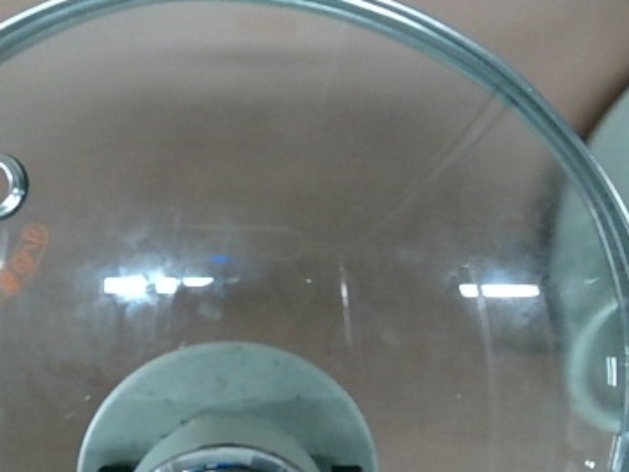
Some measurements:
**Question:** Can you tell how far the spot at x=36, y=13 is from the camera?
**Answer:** roughly 0.166 m

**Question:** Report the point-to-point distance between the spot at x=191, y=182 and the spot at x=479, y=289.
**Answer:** roughly 0.095 m

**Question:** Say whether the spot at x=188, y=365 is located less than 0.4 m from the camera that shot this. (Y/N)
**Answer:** Y

